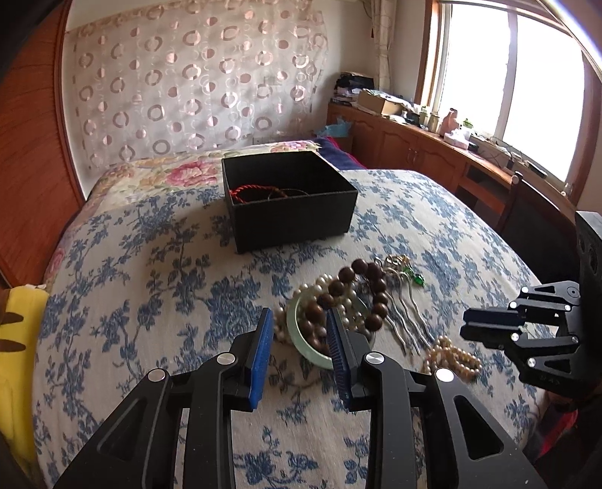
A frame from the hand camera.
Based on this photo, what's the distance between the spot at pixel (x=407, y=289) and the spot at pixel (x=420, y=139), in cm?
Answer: 146.2 cm.
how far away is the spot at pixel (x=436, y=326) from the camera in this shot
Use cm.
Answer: 17.9 cm.
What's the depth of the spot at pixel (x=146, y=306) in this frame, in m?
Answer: 0.171 m.
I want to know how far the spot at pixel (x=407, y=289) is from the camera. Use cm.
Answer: 21.2 cm.
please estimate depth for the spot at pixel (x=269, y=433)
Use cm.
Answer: 11.0 cm.
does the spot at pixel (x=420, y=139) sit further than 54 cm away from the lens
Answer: Yes.
